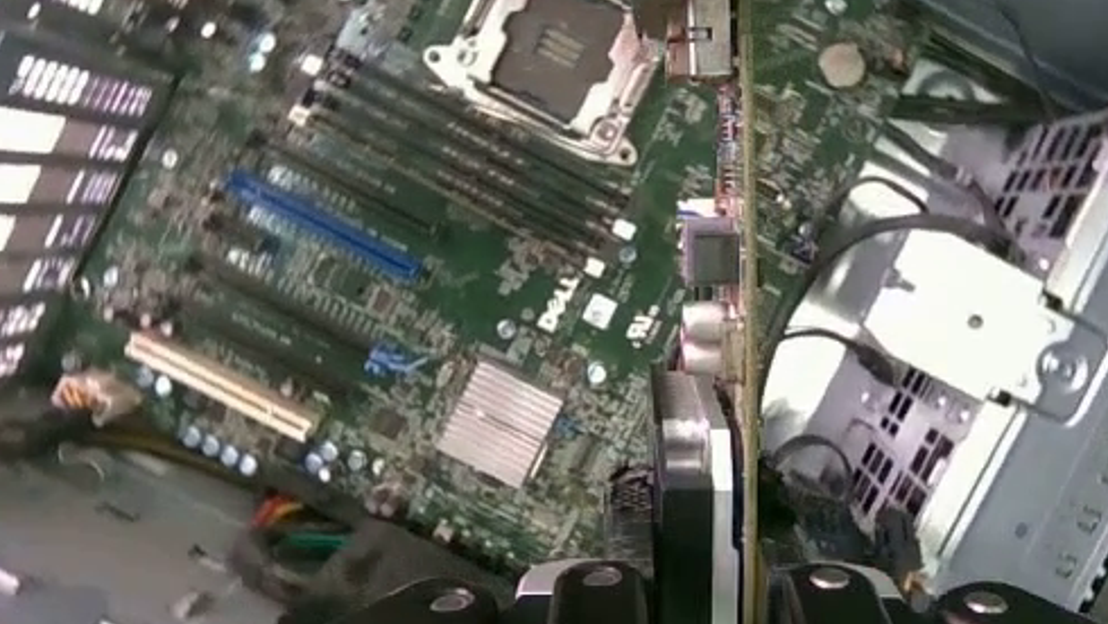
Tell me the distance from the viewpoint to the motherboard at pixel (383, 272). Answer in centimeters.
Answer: 39.2 cm
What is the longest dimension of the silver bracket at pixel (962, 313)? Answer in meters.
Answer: 0.083 m
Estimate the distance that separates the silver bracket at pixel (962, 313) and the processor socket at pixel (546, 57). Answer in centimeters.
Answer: 20.2 cm
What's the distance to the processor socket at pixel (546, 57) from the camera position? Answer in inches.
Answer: 15.3 in
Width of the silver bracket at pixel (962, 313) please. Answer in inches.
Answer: 1.9 in
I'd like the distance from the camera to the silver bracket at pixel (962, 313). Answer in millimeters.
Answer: 319 mm
